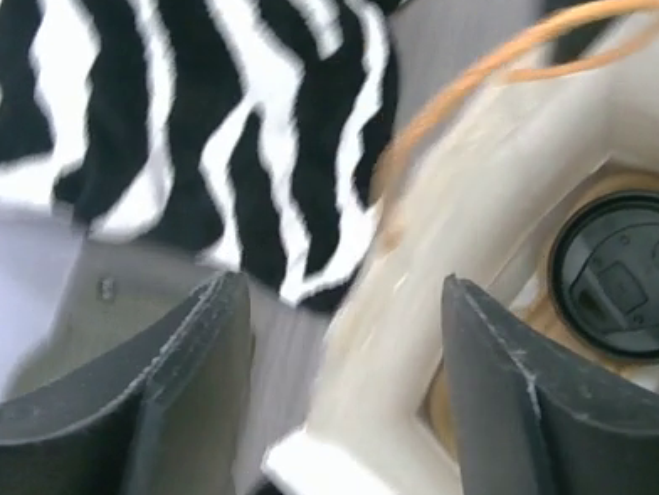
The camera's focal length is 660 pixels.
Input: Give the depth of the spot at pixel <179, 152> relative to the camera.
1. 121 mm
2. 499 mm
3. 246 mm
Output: 2
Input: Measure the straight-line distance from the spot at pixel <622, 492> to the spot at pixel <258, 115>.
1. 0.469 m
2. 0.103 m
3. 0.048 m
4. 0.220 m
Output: 1
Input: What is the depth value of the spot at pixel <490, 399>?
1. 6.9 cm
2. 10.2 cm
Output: 2
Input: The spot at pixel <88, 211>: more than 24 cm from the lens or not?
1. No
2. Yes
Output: 2
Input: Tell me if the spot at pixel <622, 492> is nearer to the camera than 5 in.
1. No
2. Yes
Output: 2
